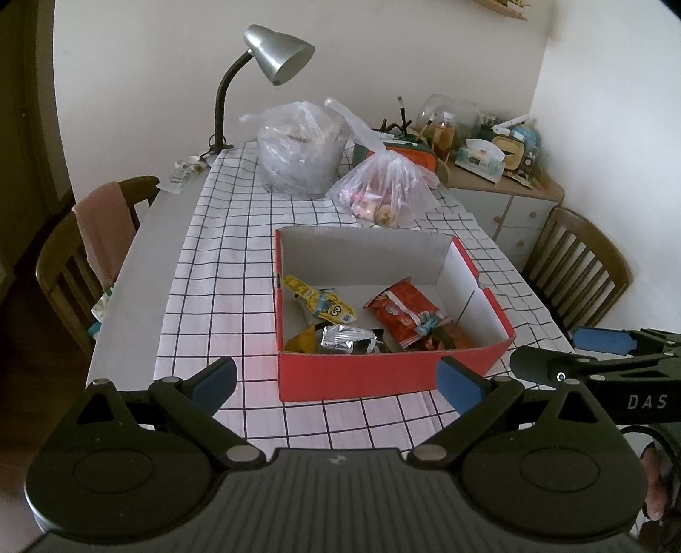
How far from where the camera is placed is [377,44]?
2.661ft

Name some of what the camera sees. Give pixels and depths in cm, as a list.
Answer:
- red snack bag (402, 313): 43.9 cm
- silver desk lamp (277, 60): 57.1 cm
- yellow snack packet (319, 300): 44.3 cm
- cluttered cabinet (505, 183): 97.8 cm
- silver packet (345, 338): 27.5 cm
- red cardboard box (383, 374): 32.9 cm

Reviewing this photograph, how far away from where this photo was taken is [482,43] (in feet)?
2.747

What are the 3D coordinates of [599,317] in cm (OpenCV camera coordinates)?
(90.0, 11.6, 81.4)

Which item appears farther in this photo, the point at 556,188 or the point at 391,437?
the point at 556,188

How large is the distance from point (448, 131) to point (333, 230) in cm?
68.4

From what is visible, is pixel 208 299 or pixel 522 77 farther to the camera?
pixel 522 77

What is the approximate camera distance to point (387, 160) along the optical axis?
60.8cm

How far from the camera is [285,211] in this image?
26.23 inches

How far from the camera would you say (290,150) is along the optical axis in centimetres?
64.2

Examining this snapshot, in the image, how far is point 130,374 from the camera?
0.342m

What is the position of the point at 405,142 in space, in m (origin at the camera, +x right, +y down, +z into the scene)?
(0.161, -0.331, 0.686)

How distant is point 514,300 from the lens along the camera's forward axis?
0.545 m

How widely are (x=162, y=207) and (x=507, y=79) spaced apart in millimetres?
1294

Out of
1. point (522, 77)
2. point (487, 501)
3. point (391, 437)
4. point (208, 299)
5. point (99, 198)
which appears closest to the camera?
point (487, 501)

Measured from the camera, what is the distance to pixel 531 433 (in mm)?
60

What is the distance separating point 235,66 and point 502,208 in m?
0.935

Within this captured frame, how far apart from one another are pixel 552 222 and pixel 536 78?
641 mm
